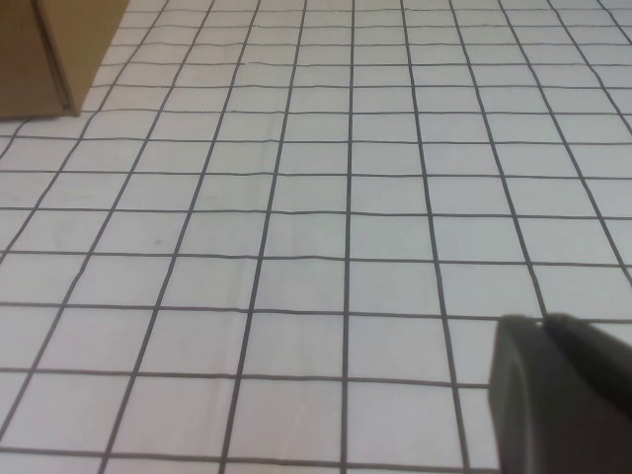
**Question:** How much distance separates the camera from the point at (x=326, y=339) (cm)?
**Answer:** Approx. 28.2 centimeters

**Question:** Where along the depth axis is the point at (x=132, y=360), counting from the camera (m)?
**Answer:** Approx. 0.276 meters

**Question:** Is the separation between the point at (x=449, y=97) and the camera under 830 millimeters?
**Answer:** Yes

